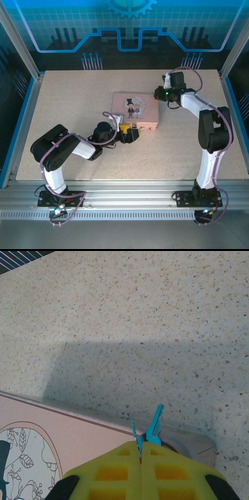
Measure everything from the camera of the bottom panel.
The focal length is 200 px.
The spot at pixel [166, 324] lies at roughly 8 in from the camera.
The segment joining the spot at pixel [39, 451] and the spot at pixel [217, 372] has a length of 6 in.
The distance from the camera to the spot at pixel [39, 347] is 13 in.
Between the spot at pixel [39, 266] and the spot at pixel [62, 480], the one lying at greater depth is the spot at pixel [39, 266].
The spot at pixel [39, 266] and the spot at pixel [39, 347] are 7 in apart.
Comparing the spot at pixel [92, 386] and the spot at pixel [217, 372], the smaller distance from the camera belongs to the spot at pixel [217, 372].
